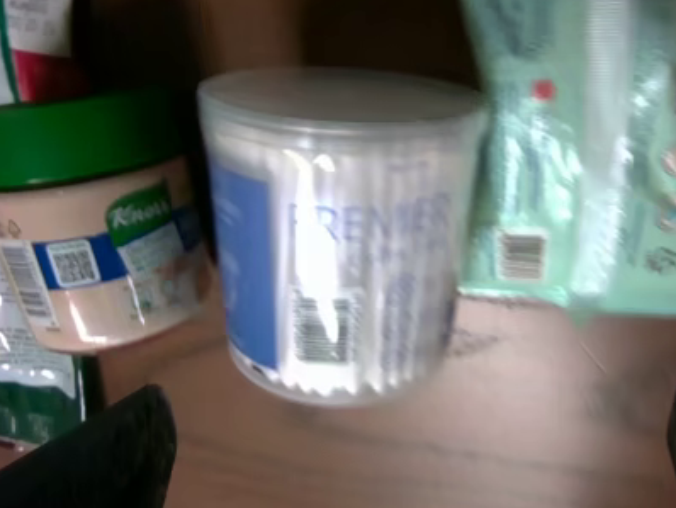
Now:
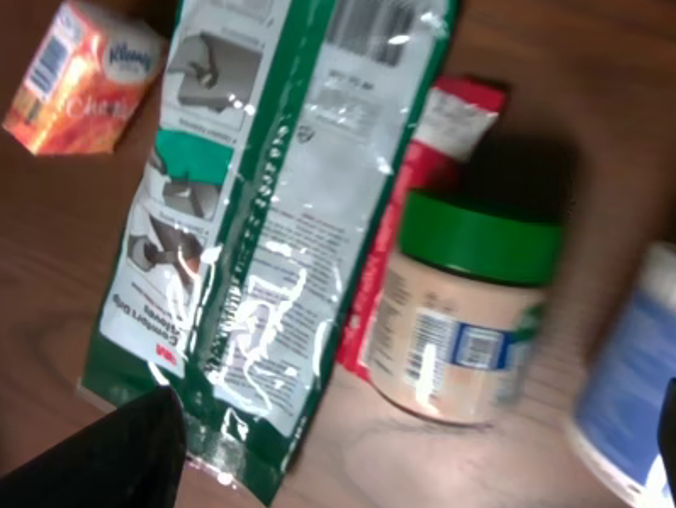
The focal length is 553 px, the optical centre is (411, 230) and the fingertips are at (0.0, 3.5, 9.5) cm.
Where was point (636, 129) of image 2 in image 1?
out of view
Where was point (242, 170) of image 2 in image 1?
out of view
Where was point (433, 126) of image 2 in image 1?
[16, 25]
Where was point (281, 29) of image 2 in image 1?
out of view
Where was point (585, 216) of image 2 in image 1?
[222, 67]
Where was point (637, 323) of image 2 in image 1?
[213, 179]
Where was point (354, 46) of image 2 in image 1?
out of view
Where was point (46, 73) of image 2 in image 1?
out of view
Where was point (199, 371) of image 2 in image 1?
out of view
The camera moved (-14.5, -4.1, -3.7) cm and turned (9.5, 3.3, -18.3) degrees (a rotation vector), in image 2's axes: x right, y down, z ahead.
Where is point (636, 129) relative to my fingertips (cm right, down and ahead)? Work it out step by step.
Match in image 1: out of view, so can't triangulate
Depth ≈ 24.0 cm
Right of the camera = (x - centre x) * depth / focal length = (636 - 411) * 24.0 / 553 = 9.8 cm
Down from the camera = (y - centre y) * depth / focal length = (129 - 230) * 24.0 / 553 = -4.4 cm
Offset = (right, down, depth) - fingertips = (9.8, -4.4, 24.0) - (0.0, 3.5, 9.5) = (9.8, -7.9, 14.5) cm
Would closing now pinch that exact spot? no
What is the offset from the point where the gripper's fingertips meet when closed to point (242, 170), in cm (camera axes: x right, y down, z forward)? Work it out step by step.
Match in image 1: out of view, so can't triangulate
Depth ≈ 27.0 cm
Right of the camera = (x - centre x) * depth / focal length = (242 - 411) * 27.0 / 553 = -8.3 cm
Down from the camera = (y - centre y) * depth / focal length = (170 - 230) * 27.0 / 553 = -2.9 cm
Offset = (right, down, depth) - fingertips = (-8.3, -2.9, 27.0) - (0.0, 3.5, 9.5) = (-8.3, -6.4, 17.5) cm
Would closing now pinch that exact spot? no
